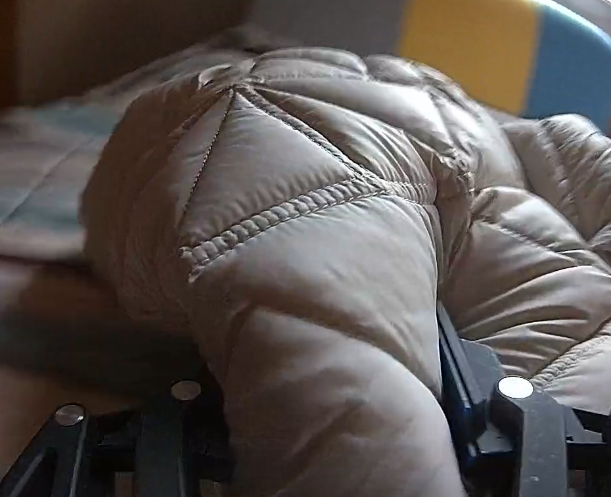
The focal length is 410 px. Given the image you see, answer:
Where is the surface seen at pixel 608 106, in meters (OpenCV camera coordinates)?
(0.963, -0.443, 0.969)

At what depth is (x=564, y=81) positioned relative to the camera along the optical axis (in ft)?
3.024

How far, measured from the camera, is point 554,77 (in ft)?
3.000

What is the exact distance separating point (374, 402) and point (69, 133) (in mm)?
455

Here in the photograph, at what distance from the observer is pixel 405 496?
6.0cm

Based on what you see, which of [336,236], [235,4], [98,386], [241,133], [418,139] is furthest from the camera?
[235,4]

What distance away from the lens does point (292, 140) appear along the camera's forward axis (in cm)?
11.5

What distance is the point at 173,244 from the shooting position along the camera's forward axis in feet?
0.312

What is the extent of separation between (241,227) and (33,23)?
5.398ft

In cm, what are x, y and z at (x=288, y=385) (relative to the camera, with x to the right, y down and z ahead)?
(-0.4, 2.5, 7.1)

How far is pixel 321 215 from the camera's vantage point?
3.72 inches

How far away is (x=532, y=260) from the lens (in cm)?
14.0

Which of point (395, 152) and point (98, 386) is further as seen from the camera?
point (98, 386)

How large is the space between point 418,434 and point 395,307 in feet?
0.093

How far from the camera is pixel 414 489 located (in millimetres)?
61

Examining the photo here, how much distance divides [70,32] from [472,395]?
1586 millimetres

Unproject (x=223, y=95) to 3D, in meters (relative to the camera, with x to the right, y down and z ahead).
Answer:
(-0.028, -0.050, 0.127)

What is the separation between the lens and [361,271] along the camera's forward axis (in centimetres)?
8.7

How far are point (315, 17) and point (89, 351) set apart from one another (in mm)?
883

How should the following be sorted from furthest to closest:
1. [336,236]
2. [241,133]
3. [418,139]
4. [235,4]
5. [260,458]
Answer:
[235,4], [418,139], [241,133], [336,236], [260,458]

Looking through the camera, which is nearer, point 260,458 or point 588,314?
point 260,458

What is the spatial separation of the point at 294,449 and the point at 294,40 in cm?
94.4

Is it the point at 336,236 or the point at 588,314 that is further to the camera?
the point at 588,314
